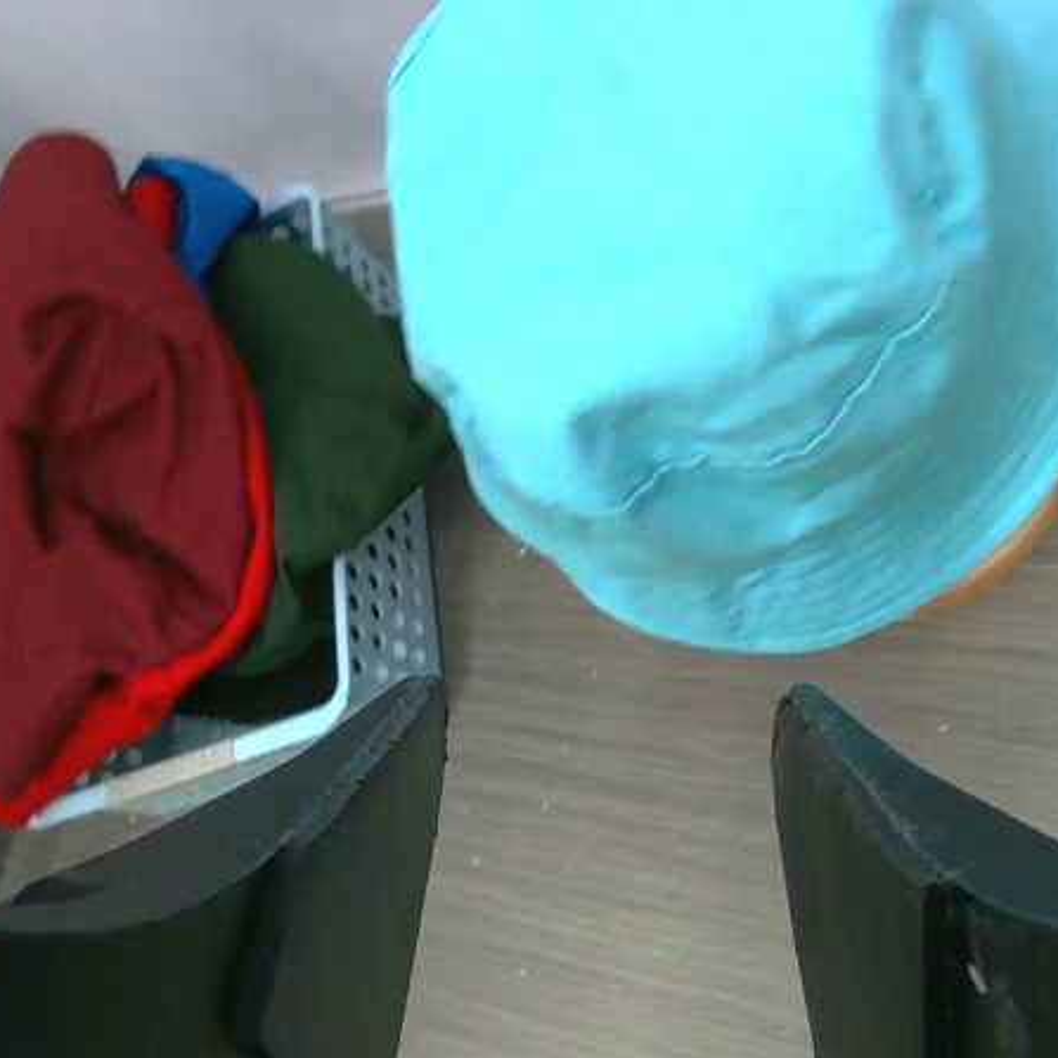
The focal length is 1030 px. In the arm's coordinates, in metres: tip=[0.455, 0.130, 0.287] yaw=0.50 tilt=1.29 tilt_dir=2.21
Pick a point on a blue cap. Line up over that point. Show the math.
Blue cap: at (777, 214)
Spot straight below the gripper: (939, 873)
Offset right in the picture ≈ 0.021 m (as if seen from straight overhead; perspective puts the point's pixel left of the landing spot)
Offset up in the picture ≈ 0.110 m
Picture right, in the arm's axes = (cos(yaw), sin(yaw)) = (cos(0.50), sin(0.50)) = (0.878, 0.479)
Picture up, in the arm's axes = (-sin(yaw), cos(yaw)) = (-0.479, 0.878)
Move = offset right × picture right + offset up × picture up = 0.021 × (0.878, 0.479) + 0.110 × (-0.479, 0.878) = (-0.034, 0.107) m
New position = tip + move = (0.455, 0.130) + (-0.034, 0.107) = (0.421, 0.237) m
Distance to move = √((-0.034)² + 0.107²) = 0.112 m
Lined up before moving (within 0.02 m)? 0.112 ≥ 0.02, so no
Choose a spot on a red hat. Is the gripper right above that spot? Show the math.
Red hat: at (100, 484)
Spot straight below the gripper: (939, 873)
Offset right in the picture ≈ -0.319 m
Offset up in the picture ≈ 0.171 m
Picture right, in the arm's axes = (cos(yaw), sin(yaw)) = (cos(0.50), sin(0.50)) = (0.878, 0.479)
Picture up, in the arm's axes = (-sin(yaw), cos(yaw)) = (-0.479, 0.878)
Move = offset right × picture right + offset up × picture up = -0.319 × (0.878, 0.479) + 0.171 × (-0.479, 0.878) = (-0.362, -0.003) m
New position = tip + move = (0.455, 0.130) + (-0.362, -0.003) = (0.093, 0.127) m
Distance to move = √((-0.362)² + (-0.003)²) = 0.362 m
Lined up (within 0.02 m)? 0.362 ≥ 0.02, so no
